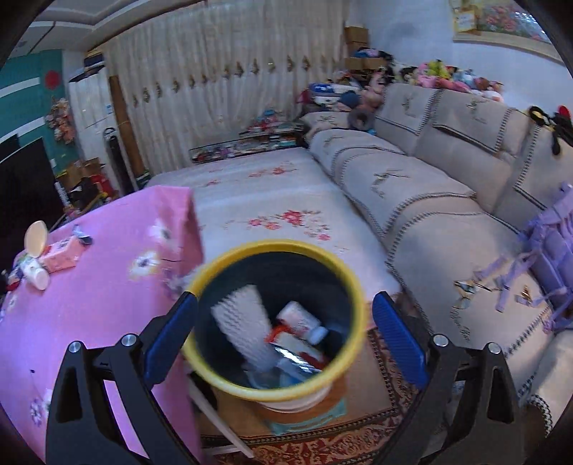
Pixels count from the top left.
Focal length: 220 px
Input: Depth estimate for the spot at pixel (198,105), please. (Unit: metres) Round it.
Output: About 2.26 metres
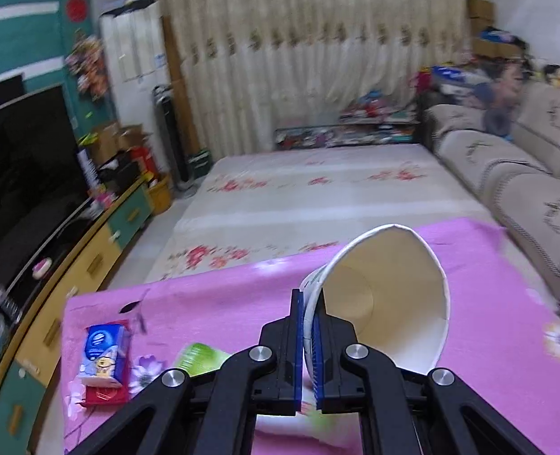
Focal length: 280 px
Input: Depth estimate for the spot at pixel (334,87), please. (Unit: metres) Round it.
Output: About 2.38 metres
